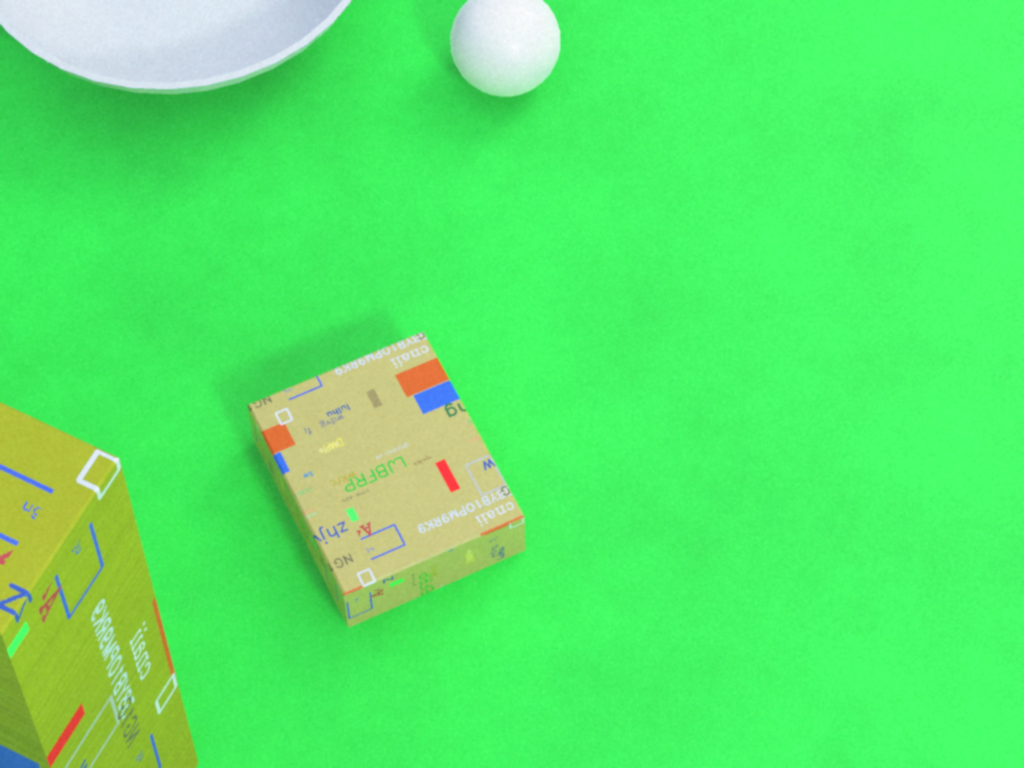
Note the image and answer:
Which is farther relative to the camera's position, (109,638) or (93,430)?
(93,430)

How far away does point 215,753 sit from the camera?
1090mm

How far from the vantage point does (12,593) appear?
2.858ft

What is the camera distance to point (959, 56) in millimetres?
1233

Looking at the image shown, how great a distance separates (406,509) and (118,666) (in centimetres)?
16.8

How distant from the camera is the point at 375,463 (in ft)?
3.657

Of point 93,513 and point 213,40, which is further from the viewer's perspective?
point 213,40

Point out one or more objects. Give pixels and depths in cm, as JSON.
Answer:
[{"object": "box", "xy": [387, 478], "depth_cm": 111.2}]

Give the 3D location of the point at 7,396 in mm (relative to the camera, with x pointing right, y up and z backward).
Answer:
(-188, -5, -1162)

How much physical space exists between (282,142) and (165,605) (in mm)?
203

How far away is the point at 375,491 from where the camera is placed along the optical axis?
110.9 centimetres

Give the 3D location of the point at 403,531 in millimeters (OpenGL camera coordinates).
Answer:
(-38, -52, -1101)

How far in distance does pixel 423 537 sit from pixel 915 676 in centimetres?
18.0

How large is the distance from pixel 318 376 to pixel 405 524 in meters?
0.069

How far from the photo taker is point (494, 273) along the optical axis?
118.6cm

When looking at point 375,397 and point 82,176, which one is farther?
point 82,176

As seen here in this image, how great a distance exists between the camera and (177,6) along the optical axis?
124.5 centimetres

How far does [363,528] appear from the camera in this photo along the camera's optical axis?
1102 millimetres
